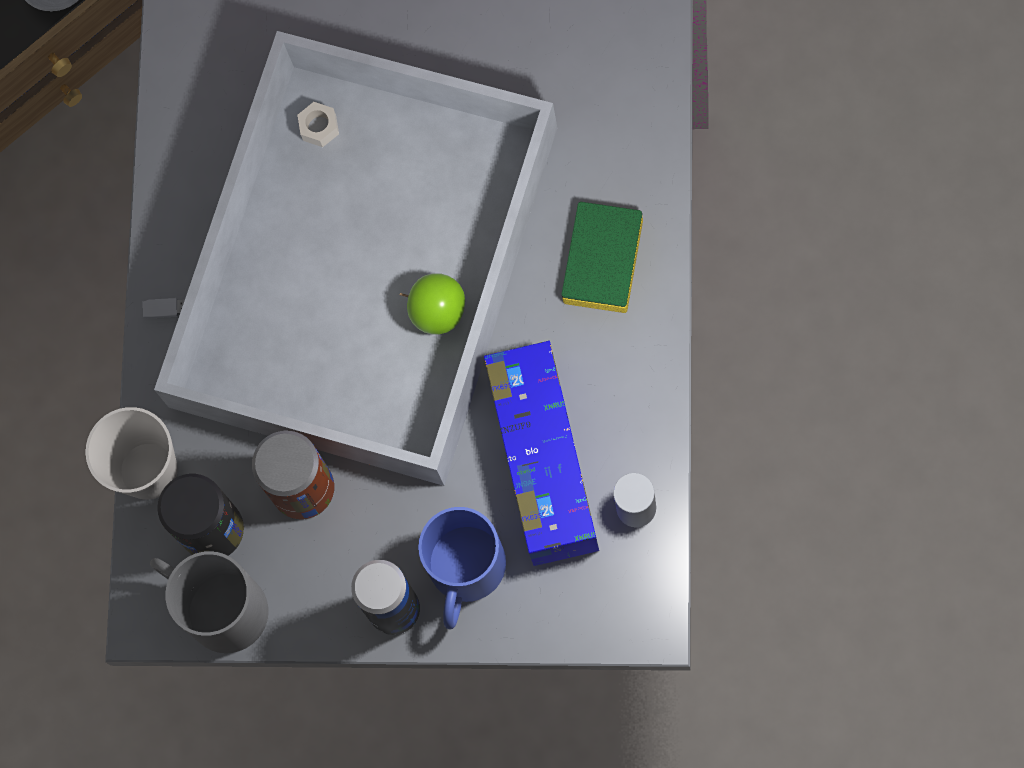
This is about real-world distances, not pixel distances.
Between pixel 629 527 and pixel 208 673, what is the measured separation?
1.123 m

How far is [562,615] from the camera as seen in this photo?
2756 millimetres

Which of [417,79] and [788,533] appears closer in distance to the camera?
[417,79]

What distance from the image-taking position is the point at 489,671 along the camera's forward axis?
12.146 feet

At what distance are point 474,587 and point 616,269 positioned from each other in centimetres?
36.5

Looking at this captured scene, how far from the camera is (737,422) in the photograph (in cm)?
376.1

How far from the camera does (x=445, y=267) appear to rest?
2853 millimetres

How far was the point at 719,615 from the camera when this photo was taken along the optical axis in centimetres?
369.7

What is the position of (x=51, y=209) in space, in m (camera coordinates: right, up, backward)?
(-0.656, 0.249, -3.914)

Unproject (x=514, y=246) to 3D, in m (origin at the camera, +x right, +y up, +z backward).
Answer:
(0.003, 0.141, -2.820)

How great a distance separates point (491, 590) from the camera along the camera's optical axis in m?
2.758

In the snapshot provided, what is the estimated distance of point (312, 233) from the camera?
2.873m

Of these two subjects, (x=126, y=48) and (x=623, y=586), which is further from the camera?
(x=126, y=48)

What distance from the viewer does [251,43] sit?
293.4 centimetres

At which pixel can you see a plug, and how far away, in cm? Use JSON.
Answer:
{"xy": [162, 308], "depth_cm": 286.1}

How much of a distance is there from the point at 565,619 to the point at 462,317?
13.11 inches

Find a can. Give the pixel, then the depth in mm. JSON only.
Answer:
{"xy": [293, 474], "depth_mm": 2687}

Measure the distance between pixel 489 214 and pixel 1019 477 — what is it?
1.147 m

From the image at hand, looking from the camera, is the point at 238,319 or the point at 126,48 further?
the point at 126,48
